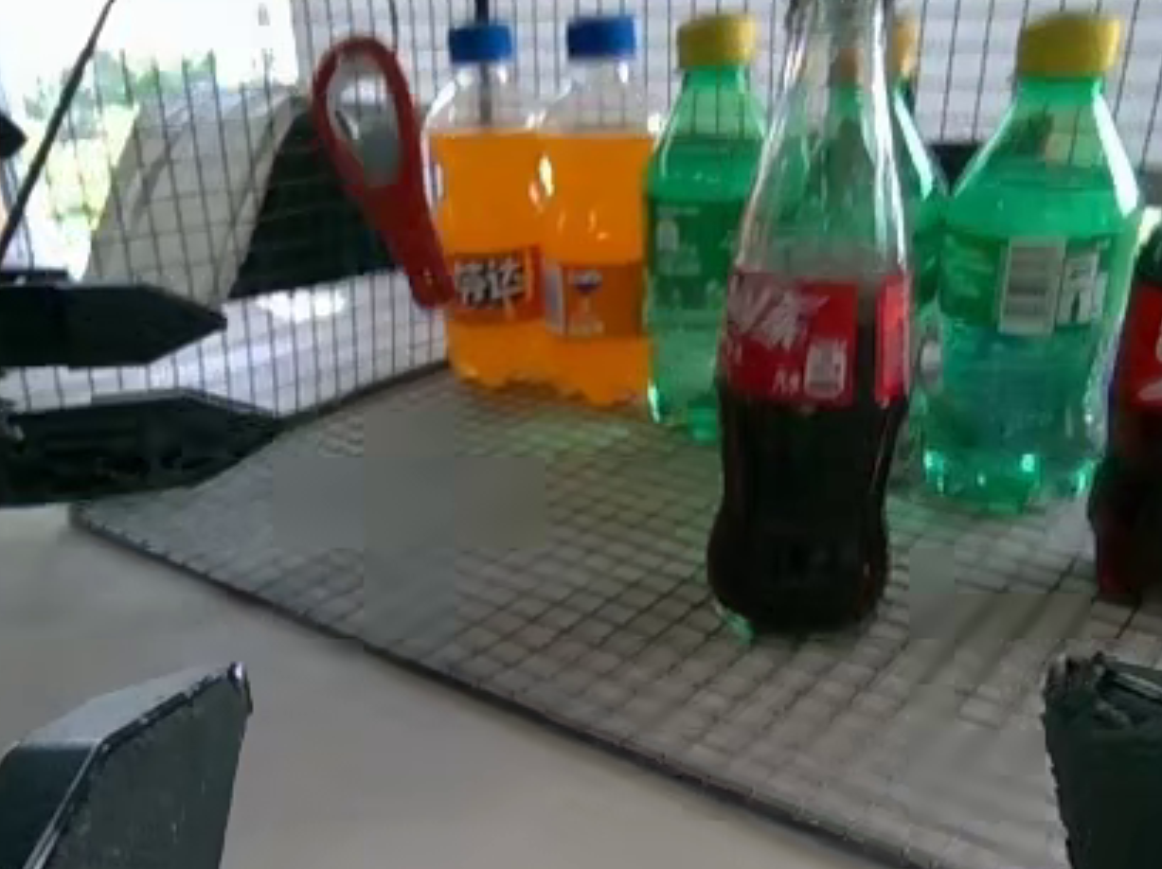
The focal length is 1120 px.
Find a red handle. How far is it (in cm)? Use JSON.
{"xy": [390, 203], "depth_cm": 39.4}
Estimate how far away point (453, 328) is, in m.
0.534
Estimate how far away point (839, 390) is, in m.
0.297
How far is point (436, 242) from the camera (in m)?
0.404
